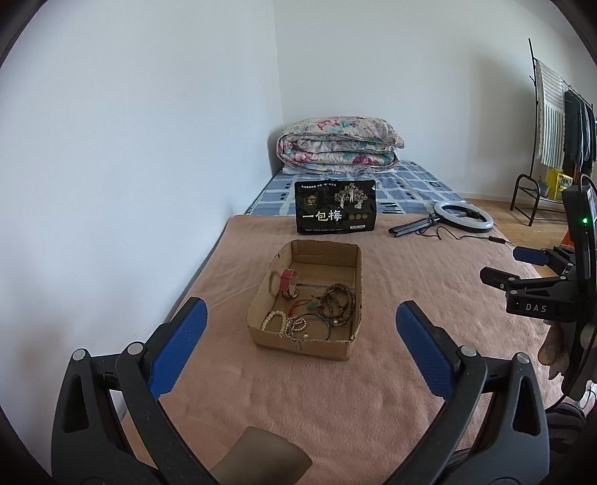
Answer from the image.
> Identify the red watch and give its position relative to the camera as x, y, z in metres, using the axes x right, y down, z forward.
(-0.019, 0.103, 0.424)
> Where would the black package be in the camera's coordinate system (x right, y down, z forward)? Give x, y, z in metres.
(0.081, -0.082, 0.636)
